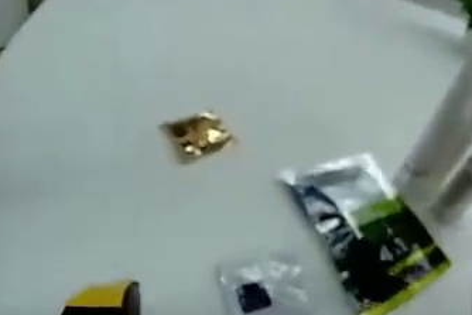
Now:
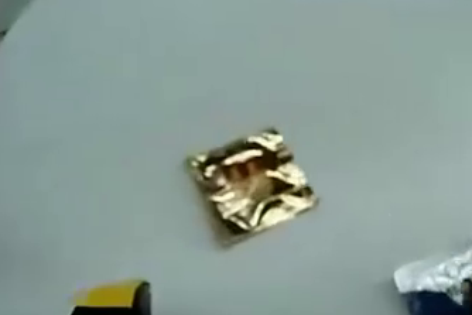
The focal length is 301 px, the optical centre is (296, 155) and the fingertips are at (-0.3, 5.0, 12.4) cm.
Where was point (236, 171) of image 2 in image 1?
[191, 129]
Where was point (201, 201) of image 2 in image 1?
[171, 142]
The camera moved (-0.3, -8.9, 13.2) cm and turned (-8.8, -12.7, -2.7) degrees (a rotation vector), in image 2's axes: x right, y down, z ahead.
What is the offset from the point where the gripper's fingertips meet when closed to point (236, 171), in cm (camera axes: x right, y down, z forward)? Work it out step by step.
Match in image 1: (191, 129)
Lens distortion: small
Corrected for the turn = (191, 129) rotated by (8.8, 12.7, 2.7) degrees = (262, 80)
Parallax in y = 80 − 171 = -91 px
Pixels from centre = 80 − 155 = -75 px
Depth = (focal length × move down − pixels from centre × move ahead) ÷ parallax = (301 × (-8.9) − (-75) × 13.2) ÷ (-91) = (-2678.9 − (-990)) ÷ (-91) = -1688.9 ÷ (-91) = 18.6 cm
Right of the camera = (x − centre x) × depth ÷ focal length = (236 − 296) × 18.6 ÷ 301 = -3.7 cm
Down from the camera = (y − centre y) × depth ÷ focal length = (171 − 155) × 18.6 ÷ 301 = 1.0 cm
Offset = (right, down, depth) − fingertips = (-3.7, 1.0, 18.6) − (-0.3, 5.0, 12.4) = (-3.4, -4.0, 6.2) cm
Would closing now pinch that exact spot? no
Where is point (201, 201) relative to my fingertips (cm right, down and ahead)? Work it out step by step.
Match in image 1: (171, 142)
Lens distortion: small
Corrected for the turn = (171, 142) rotated by (8.8, 12.7, 2.7) degrees = (244, 93)
Parallax in y = 93 − 201 = -108 px
Pixels from centre = 93 − 155 = -62 px
Depth = (focal length × move down − pixels from centre × move ahead) ÷ parallax = (301 × (-8.9) − (-62) × 13.2) ÷ (-108) = (-2678.9 − (-818.4)) ÷ (-108) = -1860.5 ÷ (-108) = 17.2 cm
Right of the camera ≈ -5.7 cm
Down from the camera ≈ 2.7 cm
Offset = (right, down, depth) − fingertips = (-5.7, 2.7, 17.2) − (-0.3, 5.0, 12.4) = (-5.4, -2.3, 4.8) cm
Would closing now pinch that exact spot? no
